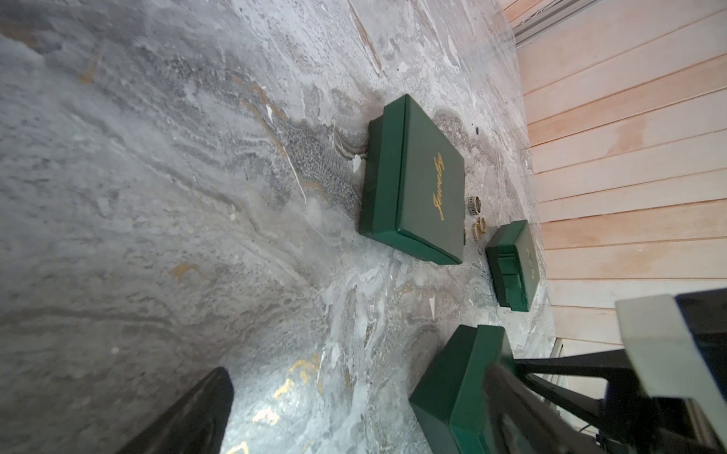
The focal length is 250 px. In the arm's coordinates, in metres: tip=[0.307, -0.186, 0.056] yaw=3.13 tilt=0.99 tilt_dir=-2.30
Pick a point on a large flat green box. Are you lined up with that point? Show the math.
Large flat green box: at (417, 181)
Where the gripper would land if lowered vertically: (297, 357)
Gap right in the picture ≈ 0.054 m
Gap up in the picture ≈ 0.090 m
Picture right, in the arm's axes = (cos(yaw), sin(yaw)) = (cos(3.13), sin(3.13)) = (-1.000, 0.012)
Picture up, in the arm's axes = (-sin(yaw), cos(yaw)) = (-0.012, -1.000)
Move = gap right · picture right + gap up · picture up = 0.054 · (-1.000, 0.012) + 0.090 · (-0.012, -1.000) = (-0.055, -0.089) m
New position = tip + move = (0.307, -0.186) + (-0.055, -0.089) = (0.252, -0.275) m
Distance to move = √((-0.055)² + (-0.089)²) = 0.105 m
Lined up (within 0.02 m)? 0.105 ≥ 0.02, so no
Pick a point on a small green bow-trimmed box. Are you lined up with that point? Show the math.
Small green bow-trimmed box: at (510, 267)
Where the gripper would land if lowered vertically: (297, 357)
Gap right in the picture ≈ 0.263 m
Gap up in the picture ≈ 0.053 m
Picture right, in the arm's axes = (cos(yaw), sin(yaw)) = (cos(3.13), sin(3.13)) = (-1.000, 0.012)
Picture up, in the arm's axes = (-sin(yaw), cos(yaw)) = (-0.012, -1.000)
Move = gap right · picture right + gap up · picture up = 0.263 · (-1.000, 0.012) + 0.053 · (-0.012, -1.000) = (-0.264, -0.050) m
New position = tip + move = (0.307, -0.186) + (-0.264, -0.050) = (0.043, -0.236) m
Distance to move = √((-0.264)² + (-0.050)²) = 0.269 m
Lined up (within 0.02 m)? 0.269 ≥ 0.02, so no
